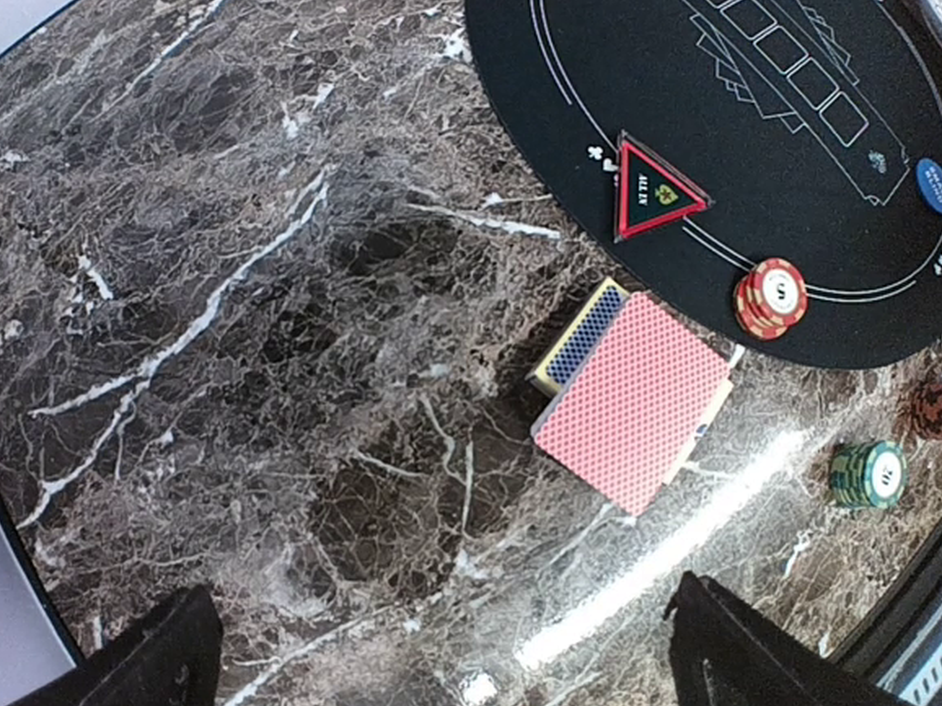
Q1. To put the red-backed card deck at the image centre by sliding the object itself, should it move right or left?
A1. left

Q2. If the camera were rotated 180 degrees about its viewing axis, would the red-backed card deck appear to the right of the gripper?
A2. no

